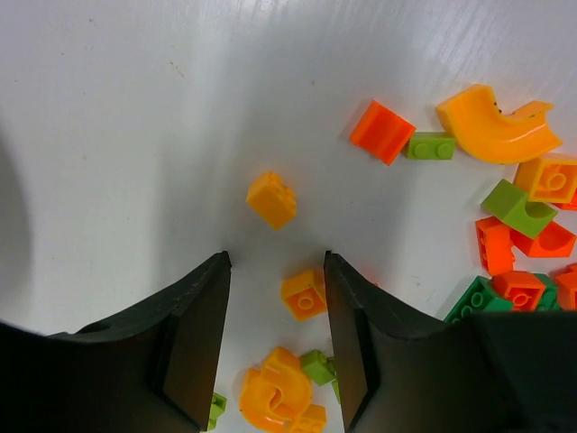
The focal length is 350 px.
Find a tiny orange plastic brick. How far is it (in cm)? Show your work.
Location: (271, 198)
Opposite edges: (255, 180), (291, 219)
Apparent size = sqrt((291 - 255)^2 + (219 - 180)^2) = 53 px
Actual size ≈ 2.0 cm
Distance from the camera = focal length * actual size / apparent size = 350 * 2.0 / 53 = 13.2 cm
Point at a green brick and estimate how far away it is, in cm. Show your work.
Location: (508, 202)
Opposite edges: (508, 226), (527, 194)
Apparent size = sqrt((527 - 508)^2 + (226 - 194)^2) = 37 px
Actual size ≈ 1.3 cm
Distance from the camera = focal length * actual size / apparent size = 350 * 1.3 / 37 = 12.3 cm
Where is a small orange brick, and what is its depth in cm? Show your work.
Location: (381, 133)
Opposite edges: (361, 120), (402, 146)
Apparent size = sqrt((402 - 361)^2 + (146 - 120)^2) = 49 px
Actual size ≈ 1.7 cm
Distance from the camera = focal length * actual size / apparent size = 350 * 1.7 / 49 = 12.1 cm
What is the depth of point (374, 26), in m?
0.11
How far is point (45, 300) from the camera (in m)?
0.16
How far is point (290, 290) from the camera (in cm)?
15.0
